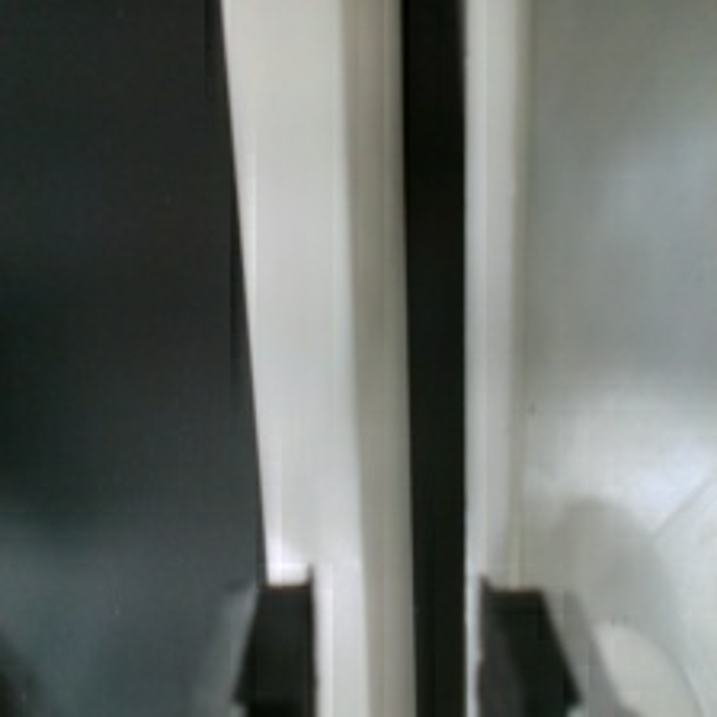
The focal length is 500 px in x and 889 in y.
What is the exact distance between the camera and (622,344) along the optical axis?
94mm

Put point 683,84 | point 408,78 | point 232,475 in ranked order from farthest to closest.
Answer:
1. point 232,475
2. point 408,78
3. point 683,84

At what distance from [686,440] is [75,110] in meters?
0.148

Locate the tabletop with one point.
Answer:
[321,321]

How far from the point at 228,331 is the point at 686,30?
101 millimetres

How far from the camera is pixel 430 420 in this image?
0.389 ft

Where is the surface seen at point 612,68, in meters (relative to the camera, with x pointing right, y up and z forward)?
(0.042, 0.027, 0.085)

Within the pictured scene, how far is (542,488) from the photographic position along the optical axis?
11.2cm

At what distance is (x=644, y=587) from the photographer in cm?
10.5

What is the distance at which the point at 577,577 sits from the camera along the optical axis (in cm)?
11.3

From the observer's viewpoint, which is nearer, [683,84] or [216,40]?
[683,84]

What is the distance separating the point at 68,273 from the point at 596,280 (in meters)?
0.138

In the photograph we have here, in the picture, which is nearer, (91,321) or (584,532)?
(584,532)

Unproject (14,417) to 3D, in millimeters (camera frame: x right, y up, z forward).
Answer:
(-115, -12, 166)

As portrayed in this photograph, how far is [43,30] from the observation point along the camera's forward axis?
133 mm

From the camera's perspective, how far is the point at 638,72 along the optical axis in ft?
0.276

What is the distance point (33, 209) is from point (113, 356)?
0.034m

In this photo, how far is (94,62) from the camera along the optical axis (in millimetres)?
129
